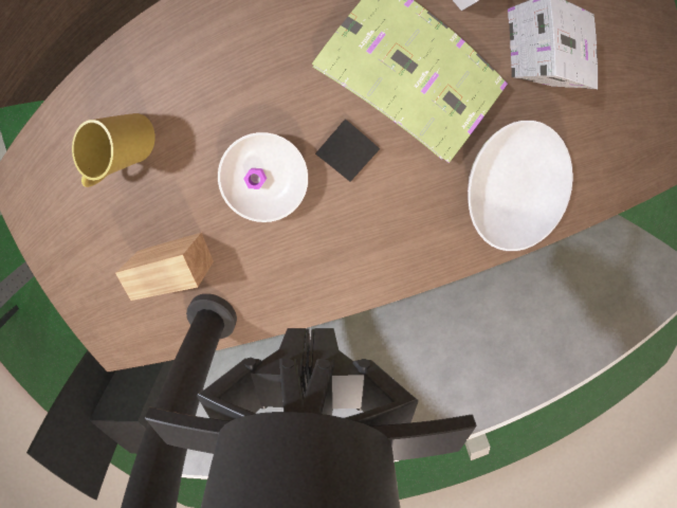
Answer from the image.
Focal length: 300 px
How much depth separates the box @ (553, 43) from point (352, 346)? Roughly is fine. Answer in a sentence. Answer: Point (352, 346) sits 55cm further back.
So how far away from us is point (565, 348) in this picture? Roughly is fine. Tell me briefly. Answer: Roughly 50cm from the viewpoint.
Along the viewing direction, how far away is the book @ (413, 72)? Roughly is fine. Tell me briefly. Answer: 30cm from the camera.
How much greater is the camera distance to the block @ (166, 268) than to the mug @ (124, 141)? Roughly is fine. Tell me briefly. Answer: Looks like 9cm.
